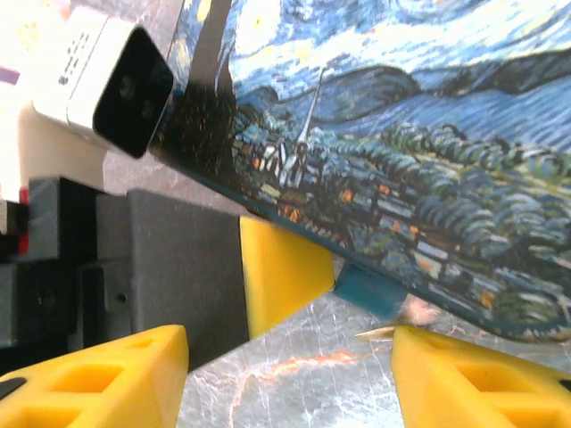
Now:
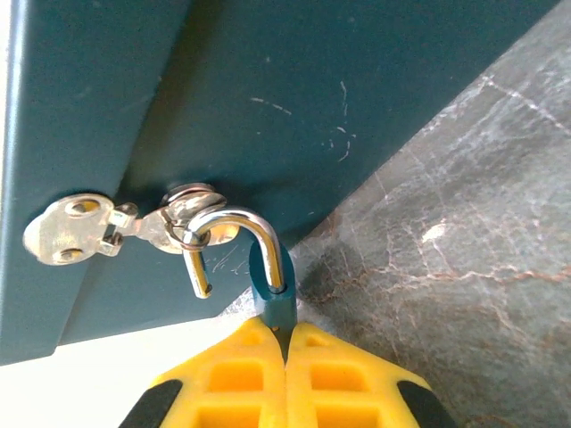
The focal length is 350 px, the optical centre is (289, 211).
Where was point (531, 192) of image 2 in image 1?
out of view
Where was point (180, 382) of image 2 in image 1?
on the gripper
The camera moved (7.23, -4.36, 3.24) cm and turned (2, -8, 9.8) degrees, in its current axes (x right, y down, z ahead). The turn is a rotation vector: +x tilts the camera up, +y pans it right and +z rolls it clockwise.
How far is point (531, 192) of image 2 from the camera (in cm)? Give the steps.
Same point in image 1: out of view, so can't triangulate
Estimated depth: about 6.3 cm
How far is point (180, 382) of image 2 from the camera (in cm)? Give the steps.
Same point in image 1: it moves with the camera, so can't triangulate
Estimated depth: about 6.3 cm
